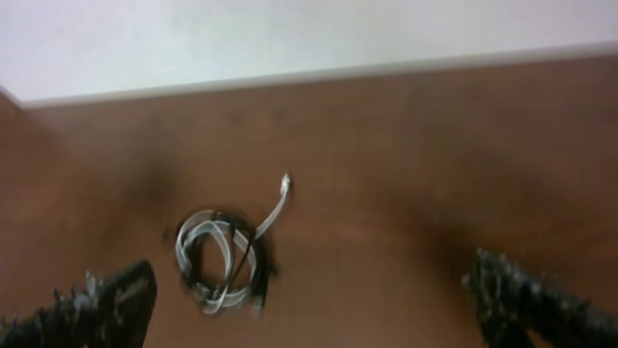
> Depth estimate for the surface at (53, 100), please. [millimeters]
It's about 831 millimeters away.
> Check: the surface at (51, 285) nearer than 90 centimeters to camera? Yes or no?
yes
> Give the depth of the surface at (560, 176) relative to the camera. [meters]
Close to 0.381 meters.
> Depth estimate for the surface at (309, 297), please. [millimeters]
I'd estimate 369 millimeters.
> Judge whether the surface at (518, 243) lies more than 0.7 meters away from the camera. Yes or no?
no
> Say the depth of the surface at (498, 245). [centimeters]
Looks like 35.2 centimeters.
